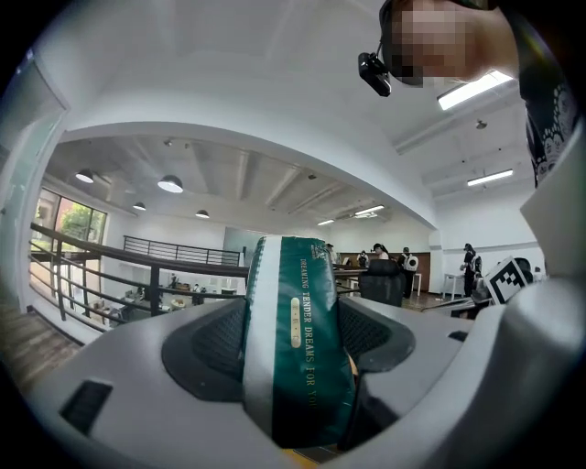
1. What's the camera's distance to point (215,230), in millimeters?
5960
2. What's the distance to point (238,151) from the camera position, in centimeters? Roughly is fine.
331
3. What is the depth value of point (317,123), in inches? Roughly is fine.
59
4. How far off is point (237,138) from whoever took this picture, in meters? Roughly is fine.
1.11
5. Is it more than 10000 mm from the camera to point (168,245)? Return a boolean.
False
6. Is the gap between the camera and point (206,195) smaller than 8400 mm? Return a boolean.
True
